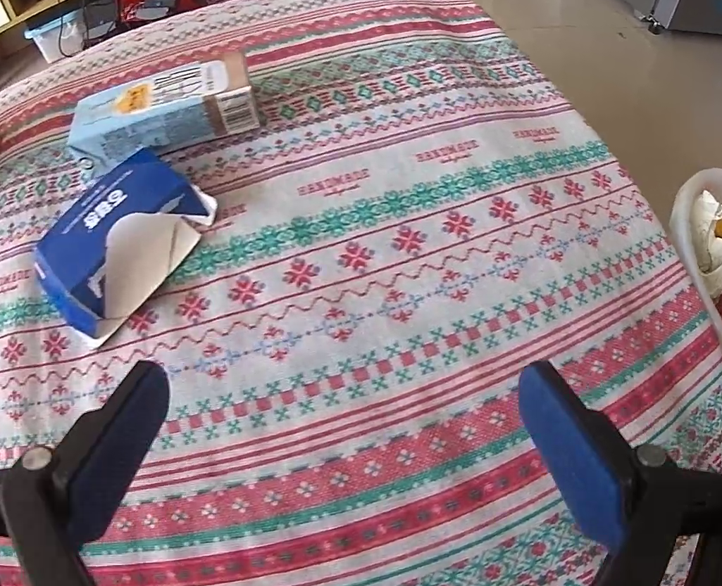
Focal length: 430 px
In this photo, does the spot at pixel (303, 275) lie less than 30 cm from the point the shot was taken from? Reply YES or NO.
YES.
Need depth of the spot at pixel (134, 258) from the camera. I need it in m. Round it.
Roughly 0.20 m.
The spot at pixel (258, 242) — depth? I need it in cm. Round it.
Roughly 22 cm.
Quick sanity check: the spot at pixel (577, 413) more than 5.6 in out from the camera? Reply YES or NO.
NO.
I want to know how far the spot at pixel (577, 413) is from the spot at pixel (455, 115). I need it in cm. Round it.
Roughly 22 cm.
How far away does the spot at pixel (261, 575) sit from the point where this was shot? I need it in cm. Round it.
Roughly 15 cm.
